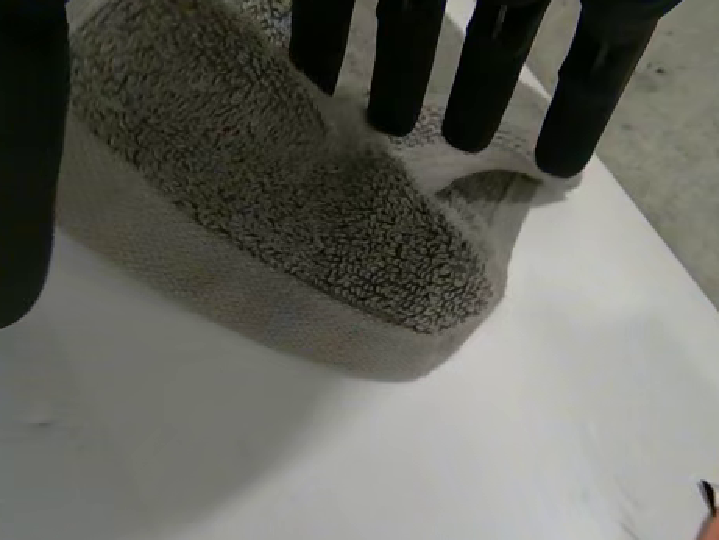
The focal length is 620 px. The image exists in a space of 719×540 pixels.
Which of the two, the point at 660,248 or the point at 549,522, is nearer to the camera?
the point at 549,522

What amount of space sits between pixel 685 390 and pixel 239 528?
0.28 metres

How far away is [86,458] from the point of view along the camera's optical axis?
0.399ft

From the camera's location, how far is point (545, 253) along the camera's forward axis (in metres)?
0.31

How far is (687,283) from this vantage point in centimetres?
51.1

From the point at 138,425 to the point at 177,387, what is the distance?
13 millimetres

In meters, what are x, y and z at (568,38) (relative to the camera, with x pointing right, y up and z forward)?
(0.185, 0.206, 0.570)

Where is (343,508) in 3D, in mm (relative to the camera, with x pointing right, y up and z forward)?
(-4, -59, 150)

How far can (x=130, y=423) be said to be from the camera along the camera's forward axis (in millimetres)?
130

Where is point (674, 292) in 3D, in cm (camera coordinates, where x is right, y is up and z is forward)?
(22.3, -1.7, 45.4)

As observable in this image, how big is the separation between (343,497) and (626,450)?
0.14m

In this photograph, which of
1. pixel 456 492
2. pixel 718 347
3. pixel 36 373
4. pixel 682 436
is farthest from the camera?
pixel 718 347

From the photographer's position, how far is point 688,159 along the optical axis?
53.2cm

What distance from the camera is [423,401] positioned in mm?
186

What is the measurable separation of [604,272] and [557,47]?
0.30m

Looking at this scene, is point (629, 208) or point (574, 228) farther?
point (629, 208)

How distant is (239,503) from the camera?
136 millimetres

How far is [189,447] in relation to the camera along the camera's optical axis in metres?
0.14

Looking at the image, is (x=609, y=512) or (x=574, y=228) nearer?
(x=609, y=512)

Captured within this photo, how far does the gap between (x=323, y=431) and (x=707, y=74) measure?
1.643 feet

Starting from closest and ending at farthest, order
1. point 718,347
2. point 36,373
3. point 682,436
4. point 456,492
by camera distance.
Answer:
point 36,373, point 456,492, point 682,436, point 718,347

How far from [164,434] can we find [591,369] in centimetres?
19.2

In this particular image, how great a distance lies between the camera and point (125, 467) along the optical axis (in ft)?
0.41
